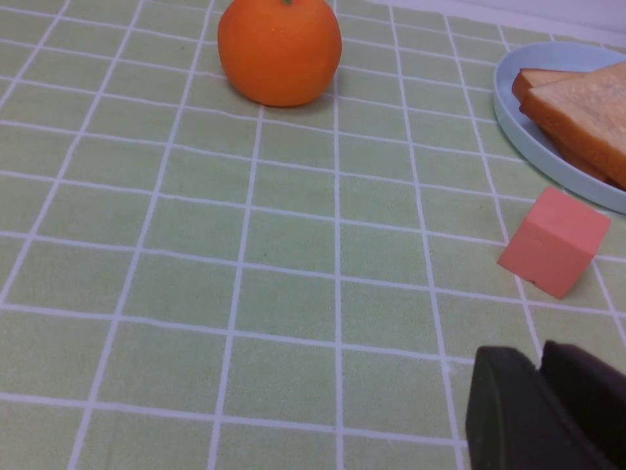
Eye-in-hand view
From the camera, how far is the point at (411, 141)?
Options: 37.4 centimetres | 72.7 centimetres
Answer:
37.4 centimetres
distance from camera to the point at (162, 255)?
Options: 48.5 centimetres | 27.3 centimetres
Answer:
27.3 centimetres
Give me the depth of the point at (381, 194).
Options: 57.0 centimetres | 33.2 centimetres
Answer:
33.2 centimetres
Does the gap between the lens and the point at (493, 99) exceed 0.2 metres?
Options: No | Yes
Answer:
Yes
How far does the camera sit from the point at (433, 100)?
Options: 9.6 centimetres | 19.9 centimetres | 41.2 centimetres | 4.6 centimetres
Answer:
41.2 centimetres
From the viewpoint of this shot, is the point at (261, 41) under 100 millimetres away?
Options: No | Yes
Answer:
No
